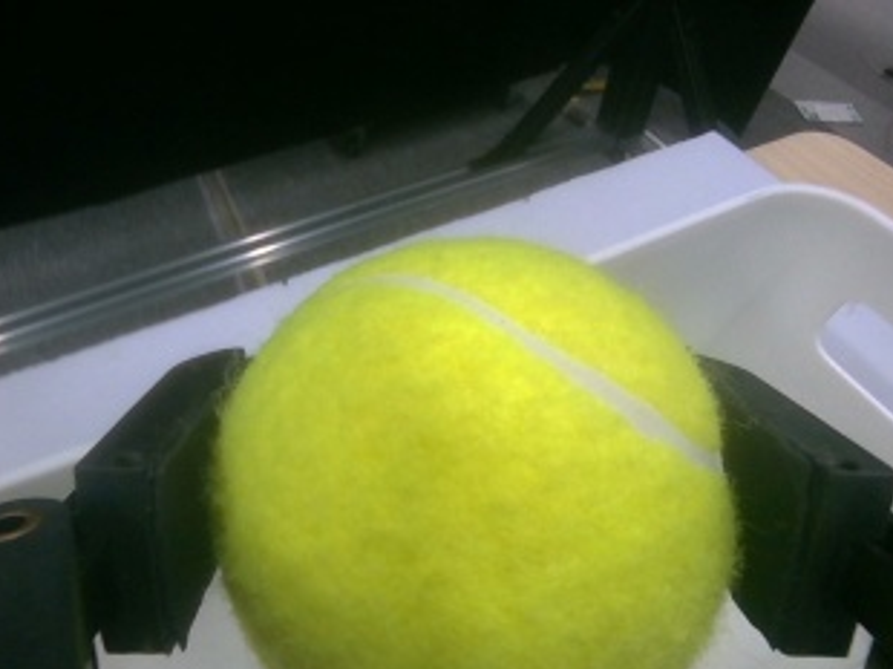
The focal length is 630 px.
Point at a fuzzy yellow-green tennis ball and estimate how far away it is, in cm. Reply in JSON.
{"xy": [476, 506], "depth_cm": 6.3}
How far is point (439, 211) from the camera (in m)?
1.277
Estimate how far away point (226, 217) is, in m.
1.250
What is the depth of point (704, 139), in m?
0.336
